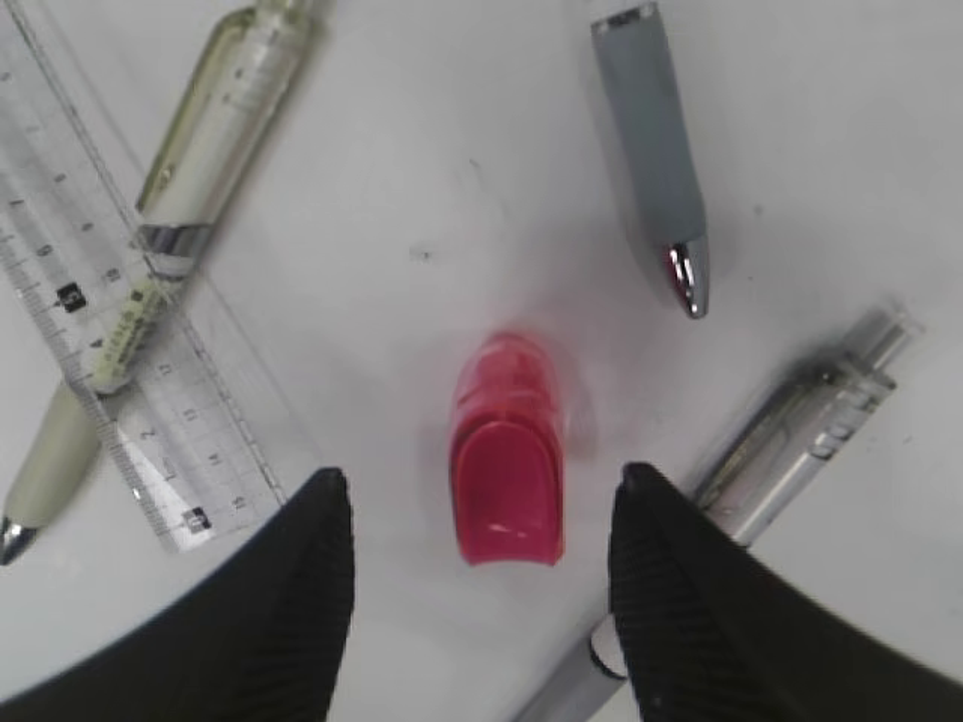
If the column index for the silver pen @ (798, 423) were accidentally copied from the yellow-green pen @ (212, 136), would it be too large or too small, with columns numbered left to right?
Too small.
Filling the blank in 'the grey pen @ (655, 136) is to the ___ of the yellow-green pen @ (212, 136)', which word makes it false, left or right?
Left.
